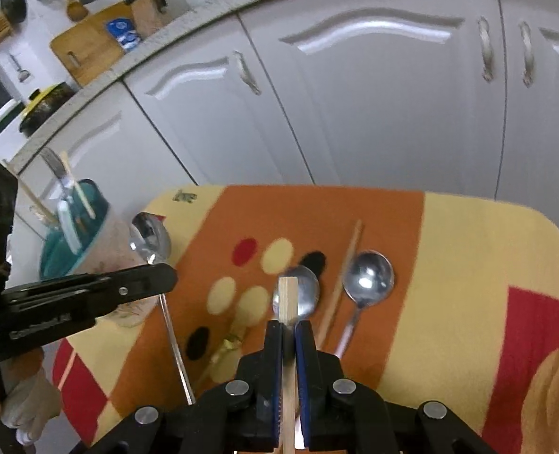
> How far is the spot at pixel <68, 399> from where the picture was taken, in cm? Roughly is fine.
Its depth is about 26cm.
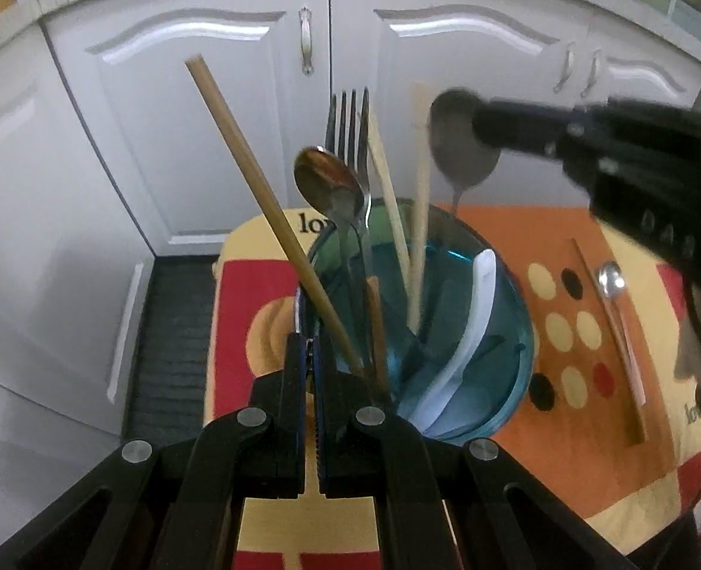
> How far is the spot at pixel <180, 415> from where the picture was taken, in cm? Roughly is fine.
Its depth is about 69cm.
